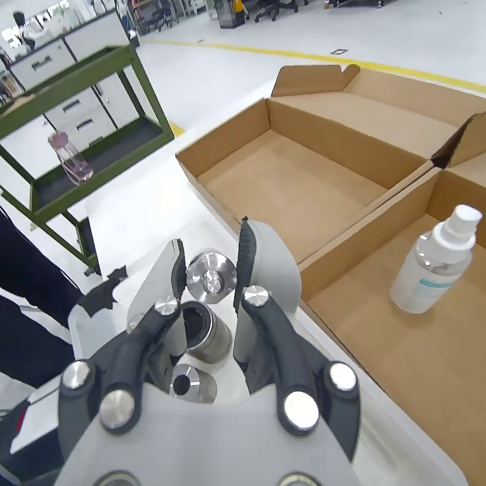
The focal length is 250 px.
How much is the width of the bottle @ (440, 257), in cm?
3.8 centimetres

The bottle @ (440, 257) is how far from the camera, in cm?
16.4 centimetres

